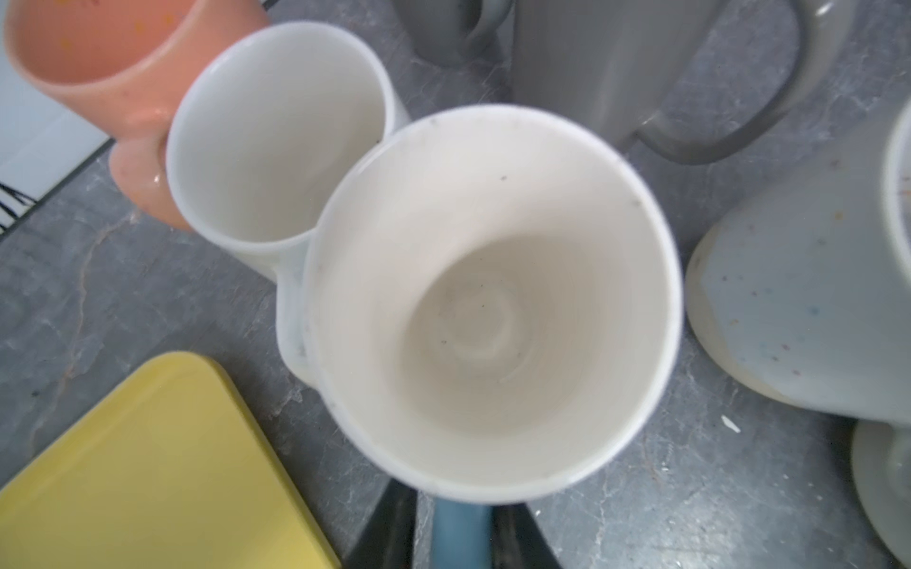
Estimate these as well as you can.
**Question:** Would the handle at [823, 16] survive a crop that discards everything to the right of the gripper?
**Answer:** no

**Question:** Which of left or right would make the claim 'the handle at [823, 16] isn't on the gripper's ___' a lie, judging by the camera view?
**Answer:** right

**Question:** From the camera's view, which side of the gripper, left or right, is opposite the side the white mug at [292, 103] is on?
**Answer:** right

**Question:** Would a gripper entering from the right border of the photo reach the white mug at [292, 103] sooner than one entering from the left border?
**Answer:** no

**Question:** If a radar at the camera scanned the scene, which of the handle at [823, 16] or the white mug at [292, 103] would give the shorter echo delay?
**Answer:** the handle

**Question:** Is a leftward sweep from the image centre the one that risks meeting the orange mug at [134, 40]?
**Answer:** yes

